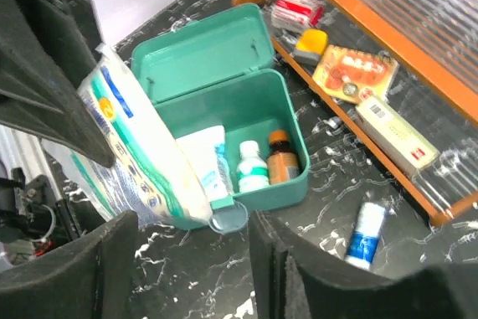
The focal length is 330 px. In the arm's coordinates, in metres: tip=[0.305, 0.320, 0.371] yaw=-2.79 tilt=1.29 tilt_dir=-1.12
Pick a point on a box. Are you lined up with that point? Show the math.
Box: pixel (397, 137)
Spot straight below the gripper: (196, 217)
Error right in the image: about 0.169 m
Error up in the image: about 0.159 m
Image right, in the arm's axes = (cos(yaw), sin(yaw)) = (cos(-2.79), sin(-2.79)) = (-0.939, -0.344)
Image up, in the arm's axes = (-sin(yaw), cos(yaw)) = (0.344, -0.939)
Move = error right * image right + error up * image up = 0.169 * (-0.939, -0.344) + 0.159 * (0.344, -0.939) = (-0.104, -0.207) m
New position = tip + move = (0.305, 0.320) + (-0.104, -0.207) = (0.201, 0.113) m
Length of the move = sqrt((-0.104)^2 + (-0.207)^2) = 0.232 m
Lined up (within 0.02 m)? 0.232 >= 0.02, so no
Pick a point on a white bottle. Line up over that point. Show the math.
White bottle: pixel (252, 170)
Spot straight below the gripper: (196, 217)
Error right in the image: about -0.017 m (measured parallel to the ground, though from here the point appears right of the landing spot)
Error up in the image: about 0.145 m
Image right, in the arm's axes = (cos(yaw), sin(yaw)) = (cos(-2.79), sin(-2.79)) = (-0.939, -0.344)
Image up, in the arm's axes = (-sin(yaw), cos(yaw)) = (0.344, -0.939)
Move = error right * image right + error up * image up = -0.017 * (-0.939, -0.344) + 0.145 * (0.344, -0.939) = (0.066, -0.130) m
New position = tip + move = (0.305, 0.320) + (0.066, -0.130) = (0.371, 0.190) m
Length of the move = sqrt(0.066^2 + (-0.130)^2) = 0.146 m
Lined up already (within 0.02 m)? 0.146 >= 0.02, so no
